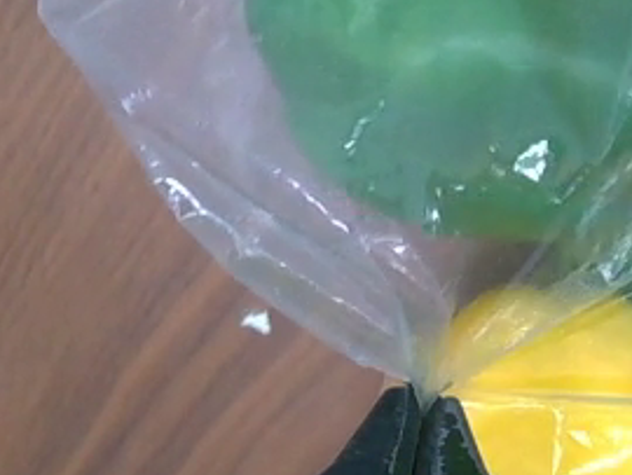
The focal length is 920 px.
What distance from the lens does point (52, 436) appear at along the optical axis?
296 millimetres

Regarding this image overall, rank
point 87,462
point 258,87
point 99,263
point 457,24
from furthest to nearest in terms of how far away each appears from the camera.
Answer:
point 87,462 → point 99,263 → point 258,87 → point 457,24

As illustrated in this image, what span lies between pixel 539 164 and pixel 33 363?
0.164 metres

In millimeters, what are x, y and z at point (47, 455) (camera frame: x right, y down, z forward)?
(-82, 68, 299)

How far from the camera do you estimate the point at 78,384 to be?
28.7 cm

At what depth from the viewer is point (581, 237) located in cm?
21.5

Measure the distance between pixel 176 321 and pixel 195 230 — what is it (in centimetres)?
2.9

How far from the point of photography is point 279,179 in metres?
0.245

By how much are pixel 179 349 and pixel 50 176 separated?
0.060m

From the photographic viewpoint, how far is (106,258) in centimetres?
27.0

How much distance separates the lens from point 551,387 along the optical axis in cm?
18.5

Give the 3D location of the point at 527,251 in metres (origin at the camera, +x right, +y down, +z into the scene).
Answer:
(0.053, 0.003, 0.223)

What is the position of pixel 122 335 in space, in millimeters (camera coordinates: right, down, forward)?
(-55, 29, 277)

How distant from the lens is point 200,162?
0.825ft

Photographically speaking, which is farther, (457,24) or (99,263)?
(99,263)

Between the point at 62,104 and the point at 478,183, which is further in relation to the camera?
the point at 62,104

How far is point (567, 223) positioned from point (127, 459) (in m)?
0.157

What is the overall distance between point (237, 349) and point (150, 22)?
0.305 ft

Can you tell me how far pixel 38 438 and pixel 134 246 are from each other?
2.98 inches

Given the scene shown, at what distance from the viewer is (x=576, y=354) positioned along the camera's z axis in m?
0.188

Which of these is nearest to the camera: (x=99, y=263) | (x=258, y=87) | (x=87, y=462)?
(x=258, y=87)

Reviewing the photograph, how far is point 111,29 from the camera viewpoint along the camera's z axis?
0.247 m

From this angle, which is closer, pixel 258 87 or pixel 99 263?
pixel 258 87
